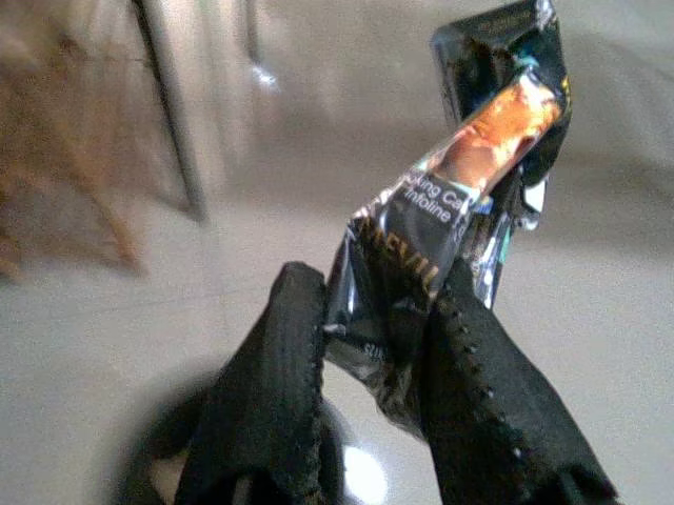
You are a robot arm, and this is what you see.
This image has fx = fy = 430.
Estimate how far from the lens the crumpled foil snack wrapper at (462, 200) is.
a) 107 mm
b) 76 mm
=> b
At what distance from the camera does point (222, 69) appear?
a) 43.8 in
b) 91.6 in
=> a
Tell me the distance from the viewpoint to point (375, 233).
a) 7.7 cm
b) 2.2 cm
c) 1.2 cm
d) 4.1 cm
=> a
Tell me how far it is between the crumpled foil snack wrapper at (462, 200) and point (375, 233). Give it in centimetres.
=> 1.7 cm
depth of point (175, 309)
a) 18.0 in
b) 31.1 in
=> b
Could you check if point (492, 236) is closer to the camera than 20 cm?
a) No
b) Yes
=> b
